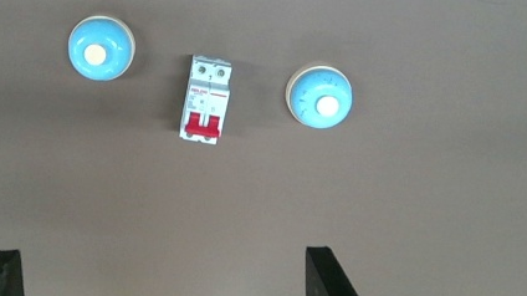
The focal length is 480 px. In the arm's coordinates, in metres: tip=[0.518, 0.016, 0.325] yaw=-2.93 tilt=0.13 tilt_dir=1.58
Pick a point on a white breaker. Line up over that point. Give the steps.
White breaker: pixel (208, 92)
Where the gripper would land: (190, 61)
Error right in the image: about 0.017 m
Error up in the image: about -0.016 m
Image right, in the arm's axes = (cos(yaw), sin(yaw)) = (cos(-2.93), sin(-2.93)) = (-0.978, -0.210)
Image up, in the arm's axes = (-sin(yaw), cos(yaw)) = (0.210, -0.978)
Move = error right * image right + error up * image up = 0.017 * (-0.978, -0.210) + (-0.016) * (0.210, -0.978) = (-0.020, 0.012) m
New position = tip + move = (0.518, 0.016) + (-0.020, 0.012) = (0.498, 0.028) m
Distance to move = sqrt((-0.020)^2 + 0.012^2) = 0.023 m
Lined up before the move (within 0.02 m)? 0.023 >= 0.02, so no
